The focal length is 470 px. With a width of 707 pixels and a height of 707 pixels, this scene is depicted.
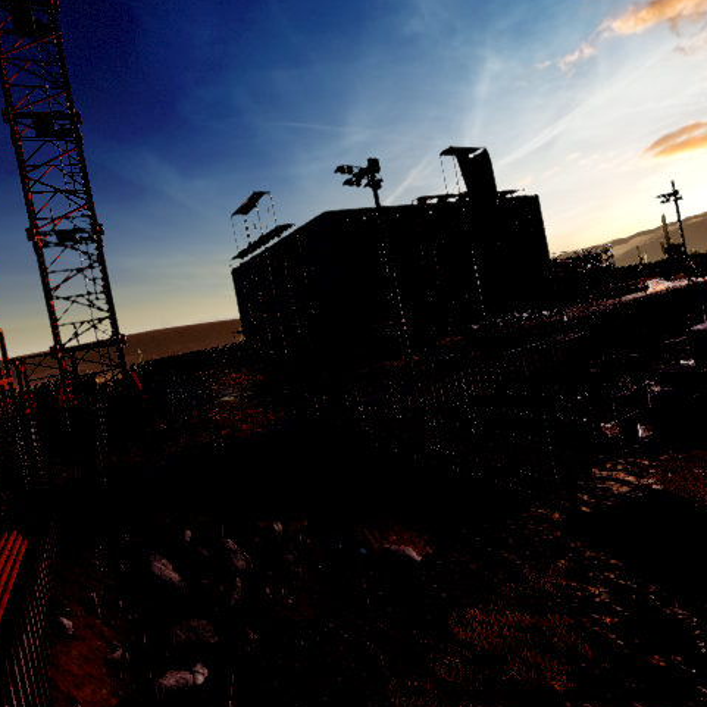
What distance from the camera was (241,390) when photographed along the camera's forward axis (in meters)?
33.6

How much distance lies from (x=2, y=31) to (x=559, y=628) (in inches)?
1174

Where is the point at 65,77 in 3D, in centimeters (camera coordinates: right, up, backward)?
(-1262, 1216, -1964)

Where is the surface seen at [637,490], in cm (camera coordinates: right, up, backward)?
(521, -246, -887)

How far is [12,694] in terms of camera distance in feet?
25.1

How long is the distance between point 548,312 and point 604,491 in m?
20.9

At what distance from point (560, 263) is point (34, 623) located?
2324 inches

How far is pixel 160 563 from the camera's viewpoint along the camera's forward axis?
1460 centimetres

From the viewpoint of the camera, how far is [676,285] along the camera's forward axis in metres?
48.4

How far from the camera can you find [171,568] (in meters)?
14.6

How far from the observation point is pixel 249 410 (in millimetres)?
23619

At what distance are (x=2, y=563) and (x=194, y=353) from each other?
48144 millimetres

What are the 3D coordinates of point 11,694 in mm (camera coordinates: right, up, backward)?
(-5173, -5104, -7616)

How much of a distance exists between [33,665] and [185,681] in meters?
3.34

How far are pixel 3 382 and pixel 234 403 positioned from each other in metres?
19.2

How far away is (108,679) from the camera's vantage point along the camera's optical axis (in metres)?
11.5

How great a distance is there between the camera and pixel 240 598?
14.1m

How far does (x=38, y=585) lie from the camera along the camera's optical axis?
36.5ft
